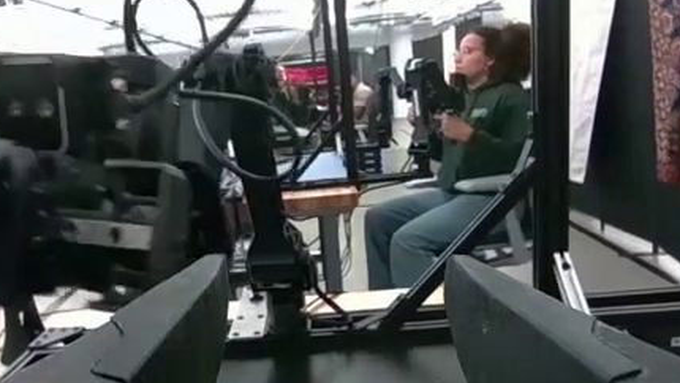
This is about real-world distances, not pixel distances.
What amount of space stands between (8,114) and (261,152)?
0.356m

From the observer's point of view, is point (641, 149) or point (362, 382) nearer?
point (362, 382)

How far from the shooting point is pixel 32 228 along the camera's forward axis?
0.600 feet

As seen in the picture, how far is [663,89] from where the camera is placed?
9.085 ft

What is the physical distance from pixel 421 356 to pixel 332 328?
0.128 m

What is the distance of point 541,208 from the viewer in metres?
0.687

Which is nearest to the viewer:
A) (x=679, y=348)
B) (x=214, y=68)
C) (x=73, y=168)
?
(x=73, y=168)

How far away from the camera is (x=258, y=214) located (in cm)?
61.4

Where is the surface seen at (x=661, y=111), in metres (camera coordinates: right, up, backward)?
(1.651, 0.412, -2.774)

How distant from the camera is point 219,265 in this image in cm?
9.5

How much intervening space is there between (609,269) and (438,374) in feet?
9.378

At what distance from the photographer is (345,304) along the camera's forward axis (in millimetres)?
823

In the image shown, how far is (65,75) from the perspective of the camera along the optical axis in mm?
214

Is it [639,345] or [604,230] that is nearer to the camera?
[639,345]

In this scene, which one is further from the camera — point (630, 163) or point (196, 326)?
point (630, 163)

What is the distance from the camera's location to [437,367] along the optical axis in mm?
639

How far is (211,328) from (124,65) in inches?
7.97

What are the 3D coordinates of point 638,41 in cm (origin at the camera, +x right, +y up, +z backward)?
(169.3, 85.4, -306.1)

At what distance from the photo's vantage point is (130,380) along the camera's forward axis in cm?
5.6

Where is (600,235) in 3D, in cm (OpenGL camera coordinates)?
(176.1, -29.7, -363.7)

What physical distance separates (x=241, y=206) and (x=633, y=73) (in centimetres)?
318.7

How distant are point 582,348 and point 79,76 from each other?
225 millimetres

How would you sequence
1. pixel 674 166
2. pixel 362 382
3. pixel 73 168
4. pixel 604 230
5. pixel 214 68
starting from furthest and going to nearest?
1. pixel 604 230
2. pixel 674 166
3. pixel 362 382
4. pixel 214 68
5. pixel 73 168
